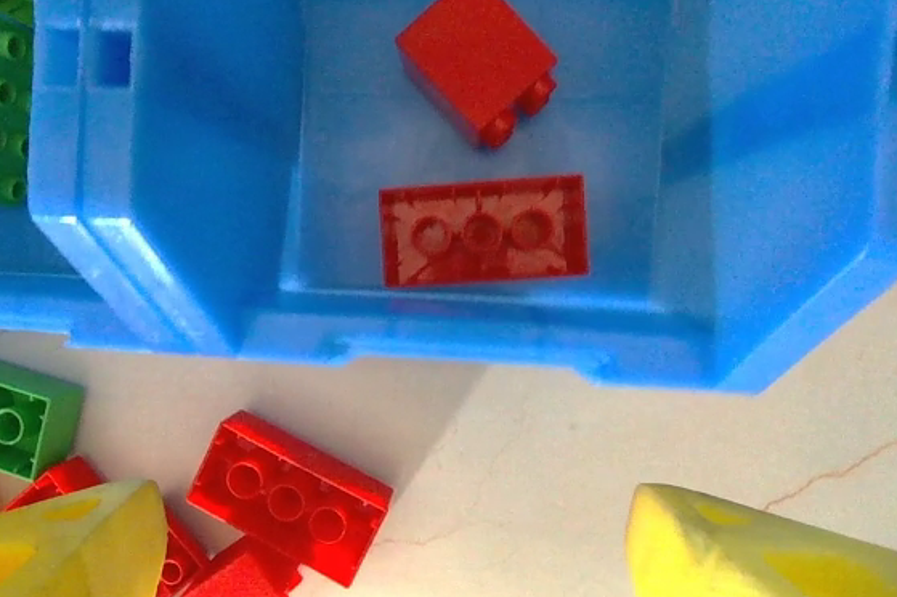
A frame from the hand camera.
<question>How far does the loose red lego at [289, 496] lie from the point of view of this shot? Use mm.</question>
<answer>214 mm.</answer>
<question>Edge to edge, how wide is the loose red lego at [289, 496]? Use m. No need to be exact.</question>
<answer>0.03 m.</answer>
